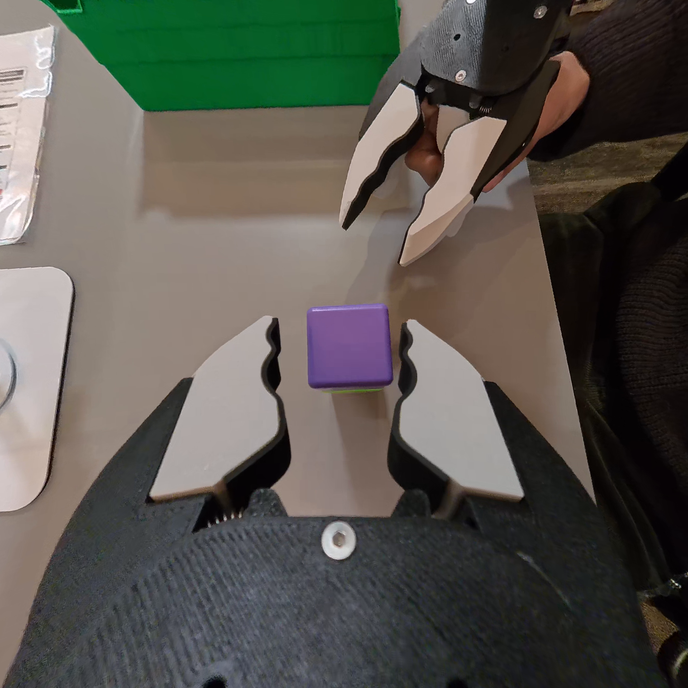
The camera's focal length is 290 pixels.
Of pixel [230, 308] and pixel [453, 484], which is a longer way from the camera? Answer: That's pixel [230, 308].
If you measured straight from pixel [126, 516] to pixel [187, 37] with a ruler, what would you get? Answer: approx 0.369 m
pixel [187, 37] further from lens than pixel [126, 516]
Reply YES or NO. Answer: YES
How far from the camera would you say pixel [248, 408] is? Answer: It's roughly 0.081 m from the lens.
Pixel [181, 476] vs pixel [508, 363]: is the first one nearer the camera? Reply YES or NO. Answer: YES
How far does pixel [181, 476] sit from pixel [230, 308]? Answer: It's about 0.238 m.
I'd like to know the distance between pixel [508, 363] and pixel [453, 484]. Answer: It's about 0.234 m.
